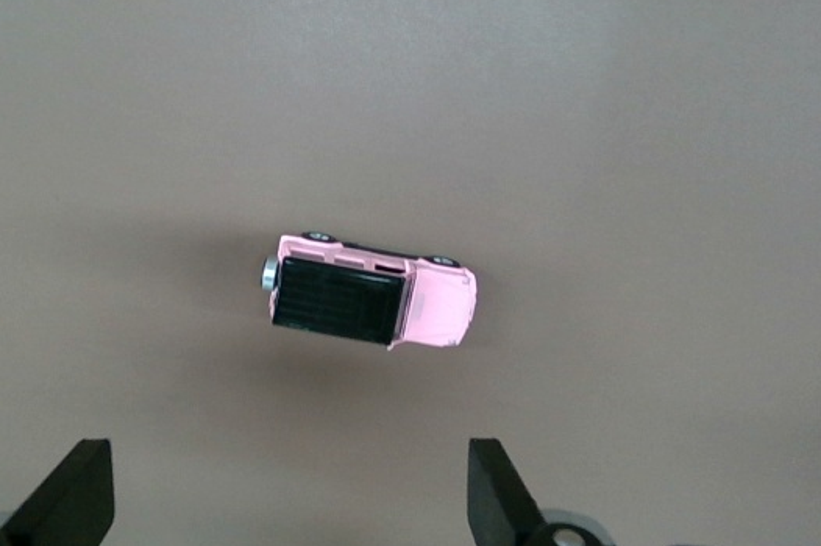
- what depth is the pink jeep toy at
- Depth: 34.2 centimeters.
- What's the real length of the pink jeep toy, longest dimension?
- close to 12.9 centimeters
- Tell me the width of the pink jeep toy in the real world.
- Approximately 5.6 centimeters.
